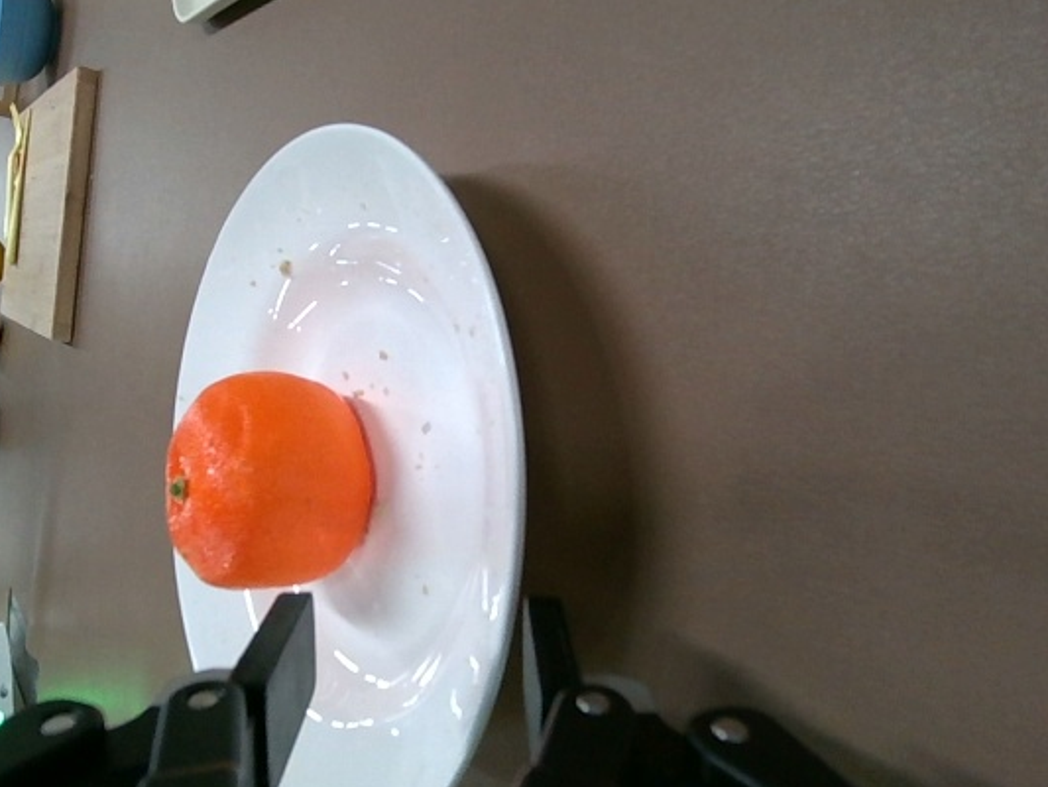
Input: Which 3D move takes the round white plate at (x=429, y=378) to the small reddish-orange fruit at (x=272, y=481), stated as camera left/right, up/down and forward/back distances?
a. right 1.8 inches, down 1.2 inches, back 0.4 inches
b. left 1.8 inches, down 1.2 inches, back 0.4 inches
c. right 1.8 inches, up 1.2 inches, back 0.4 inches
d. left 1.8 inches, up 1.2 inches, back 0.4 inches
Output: b.
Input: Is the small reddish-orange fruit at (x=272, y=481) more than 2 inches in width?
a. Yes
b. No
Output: a.
